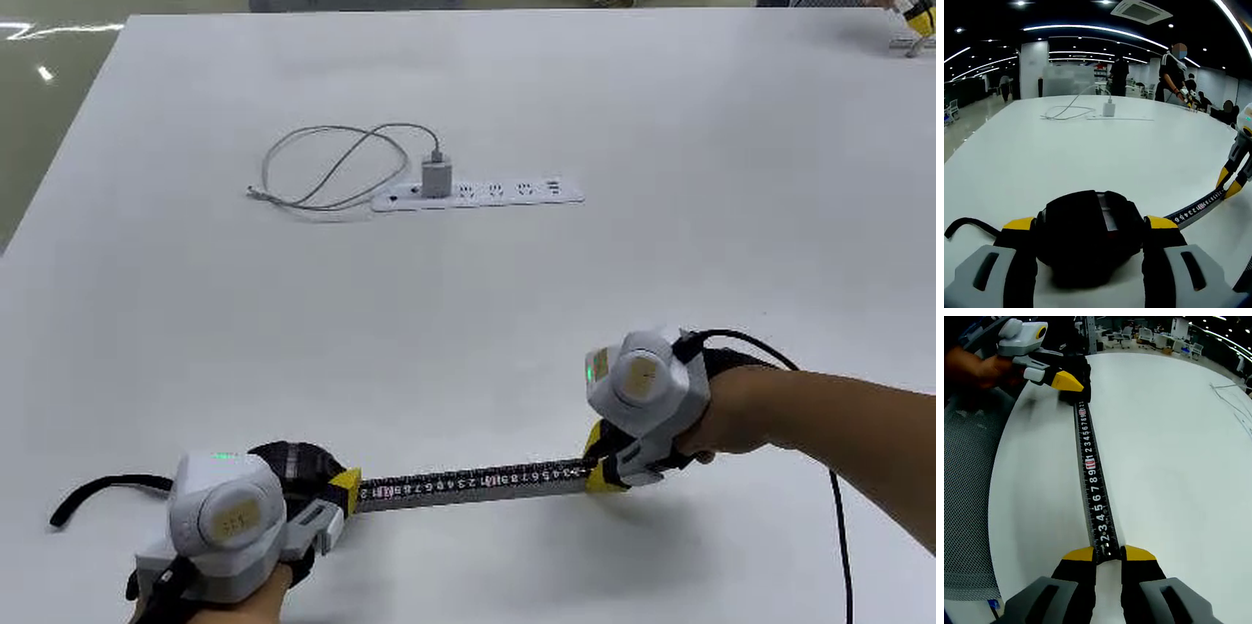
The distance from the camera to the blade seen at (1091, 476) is 0.14 meters.
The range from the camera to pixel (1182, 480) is 0.14 meters.
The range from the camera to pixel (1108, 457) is 0.16 meters.
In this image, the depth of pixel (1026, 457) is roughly 0.18 meters.
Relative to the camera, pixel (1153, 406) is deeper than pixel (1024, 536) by 0.08 meters.
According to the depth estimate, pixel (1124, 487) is 0.15 meters from the camera.
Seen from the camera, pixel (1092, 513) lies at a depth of 0.12 meters.
